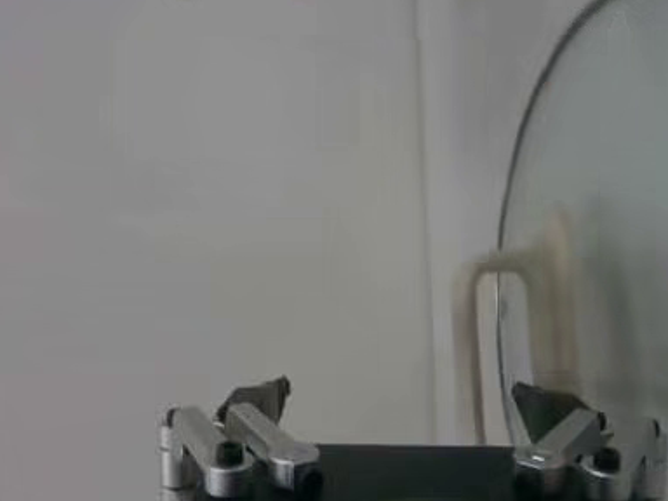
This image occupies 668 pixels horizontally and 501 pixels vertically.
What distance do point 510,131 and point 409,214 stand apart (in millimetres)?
260

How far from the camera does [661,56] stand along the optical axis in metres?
0.20

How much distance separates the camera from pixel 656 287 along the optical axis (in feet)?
0.71

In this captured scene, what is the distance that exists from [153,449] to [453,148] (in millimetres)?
423

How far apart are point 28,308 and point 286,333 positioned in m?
0.26

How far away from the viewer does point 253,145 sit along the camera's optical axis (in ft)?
2.00

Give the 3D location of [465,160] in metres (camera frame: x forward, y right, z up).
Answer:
(0.447, 0.104, 0.071)

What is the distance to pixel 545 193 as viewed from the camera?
305 mm

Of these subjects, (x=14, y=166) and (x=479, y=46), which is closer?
(x=479, y=46)

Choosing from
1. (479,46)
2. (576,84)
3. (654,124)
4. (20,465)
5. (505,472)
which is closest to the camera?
(505,472)

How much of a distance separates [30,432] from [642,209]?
60.6 cm

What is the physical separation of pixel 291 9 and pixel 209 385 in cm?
40.6

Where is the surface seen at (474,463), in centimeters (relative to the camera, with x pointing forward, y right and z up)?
(15.9, 4.0, -6.0)

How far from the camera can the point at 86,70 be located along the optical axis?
24.16 inches

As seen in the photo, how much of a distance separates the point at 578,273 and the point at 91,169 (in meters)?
0.51

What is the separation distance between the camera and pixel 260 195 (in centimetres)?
60.9

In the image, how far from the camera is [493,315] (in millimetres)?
405

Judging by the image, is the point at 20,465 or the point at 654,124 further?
the point at 20,465

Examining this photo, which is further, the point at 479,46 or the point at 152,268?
the point at 152,268

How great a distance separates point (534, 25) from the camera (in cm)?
30.3

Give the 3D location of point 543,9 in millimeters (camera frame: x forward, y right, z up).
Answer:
(292, 110, 126)

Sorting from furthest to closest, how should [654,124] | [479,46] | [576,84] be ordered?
1. [479,46]
2. [576,84]
3. [654,124]

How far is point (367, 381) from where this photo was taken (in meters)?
0.60
